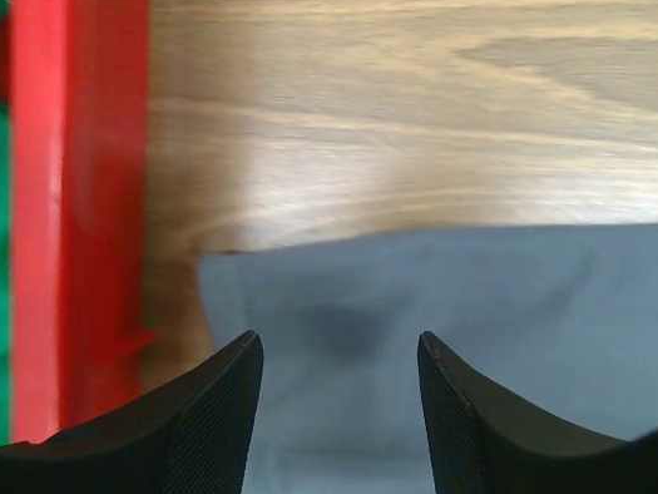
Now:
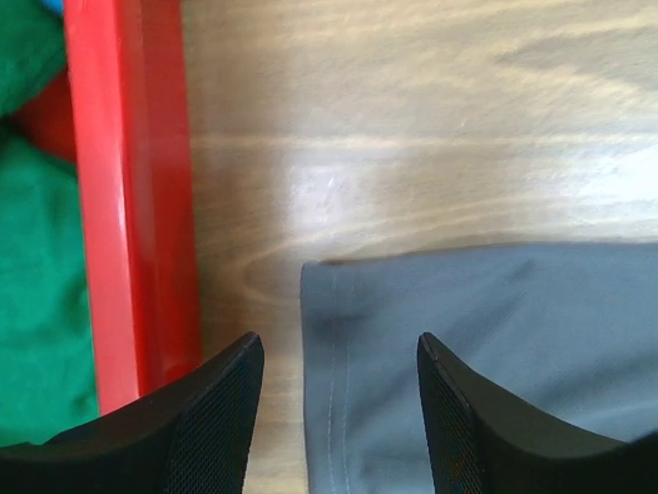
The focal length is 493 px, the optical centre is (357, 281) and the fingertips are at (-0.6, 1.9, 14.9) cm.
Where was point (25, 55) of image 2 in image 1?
out of view
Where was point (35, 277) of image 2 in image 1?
out of view
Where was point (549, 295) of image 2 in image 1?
[490, 287]
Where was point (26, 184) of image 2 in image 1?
out of view
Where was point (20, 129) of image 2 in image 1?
out of view
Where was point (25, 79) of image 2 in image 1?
out of view
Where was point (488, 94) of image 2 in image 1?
[448, 87]
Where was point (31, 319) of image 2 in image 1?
out of view
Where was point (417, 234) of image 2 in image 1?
[368, 217]
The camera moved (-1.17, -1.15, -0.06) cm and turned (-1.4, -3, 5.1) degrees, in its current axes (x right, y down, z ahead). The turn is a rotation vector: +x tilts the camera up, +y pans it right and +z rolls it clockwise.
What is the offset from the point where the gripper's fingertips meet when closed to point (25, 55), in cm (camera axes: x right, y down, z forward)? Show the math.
Same point in image 1: out of view, so can't triangulate
Depth by eye ≈ 14.8 cm
Right of the camera ≈ -10.1 cm
Down from the camera ≈ -6.9 cm
From the fingertips = (right, down, depth) − fingertips = (-10.1, -6.9, 14.8) − (-0.6, 1.9, 14.9) = (-9.5, -8.8, -0.1) cm
Would closing now pinch that exact spot? no
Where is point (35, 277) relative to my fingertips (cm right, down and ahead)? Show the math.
Same point in image 1: out of view, so can't triangulate
Depth by eye ≈ 18.9 cm
Right of the camera ≈ -12.5 cm
Down from the camera ≈ -0.2 cm
From the fingertips = (right, down, depth) − fingertips = (-12.5, -0.2, 18.9) − (-0.6, 1.9, 14.9) = (-11.9, -2.1, 4.0) cm
Would closing now pinch that exact spot? no
